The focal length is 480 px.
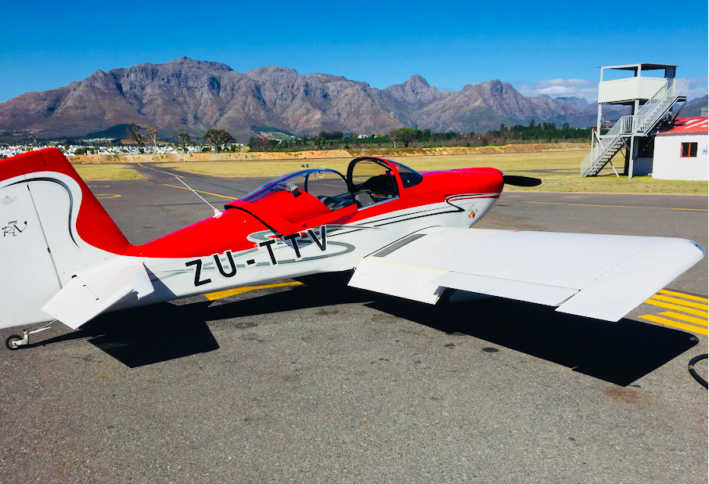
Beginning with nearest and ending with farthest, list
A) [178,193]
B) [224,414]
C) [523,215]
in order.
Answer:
[224,414], [523,215], [178,193]

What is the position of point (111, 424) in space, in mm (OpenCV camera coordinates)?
(-1980, 1489, 3902)

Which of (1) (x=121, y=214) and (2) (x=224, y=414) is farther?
(1) (x=121, y=214)

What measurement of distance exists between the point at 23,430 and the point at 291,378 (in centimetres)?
220

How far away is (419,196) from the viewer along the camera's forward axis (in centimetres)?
757

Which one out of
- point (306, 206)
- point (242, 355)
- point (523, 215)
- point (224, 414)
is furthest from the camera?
point (523, 215)

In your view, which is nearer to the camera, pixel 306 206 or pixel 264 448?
pixel 264 448

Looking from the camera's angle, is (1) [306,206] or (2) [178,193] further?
(2) [178,193]

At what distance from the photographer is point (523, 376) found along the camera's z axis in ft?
15.2

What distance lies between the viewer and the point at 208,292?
5641mm

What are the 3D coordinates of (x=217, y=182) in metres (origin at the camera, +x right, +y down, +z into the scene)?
(-9.56, -4.11, 33.34)

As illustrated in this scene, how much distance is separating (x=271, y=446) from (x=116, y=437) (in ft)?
4.06

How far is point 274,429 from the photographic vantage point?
3.82 m

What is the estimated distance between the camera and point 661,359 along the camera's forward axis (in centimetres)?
495

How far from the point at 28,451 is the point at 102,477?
0.75 meters

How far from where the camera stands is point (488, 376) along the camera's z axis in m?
4.66

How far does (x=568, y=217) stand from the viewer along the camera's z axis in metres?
14.9

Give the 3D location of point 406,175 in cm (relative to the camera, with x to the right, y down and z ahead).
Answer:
(82, -105, 753)

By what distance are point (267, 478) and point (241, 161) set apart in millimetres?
79868

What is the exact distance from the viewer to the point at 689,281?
25.6 ft

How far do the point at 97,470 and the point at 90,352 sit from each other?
2.25 metres

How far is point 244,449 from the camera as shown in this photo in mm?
3561

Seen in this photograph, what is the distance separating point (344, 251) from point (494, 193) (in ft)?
11.4
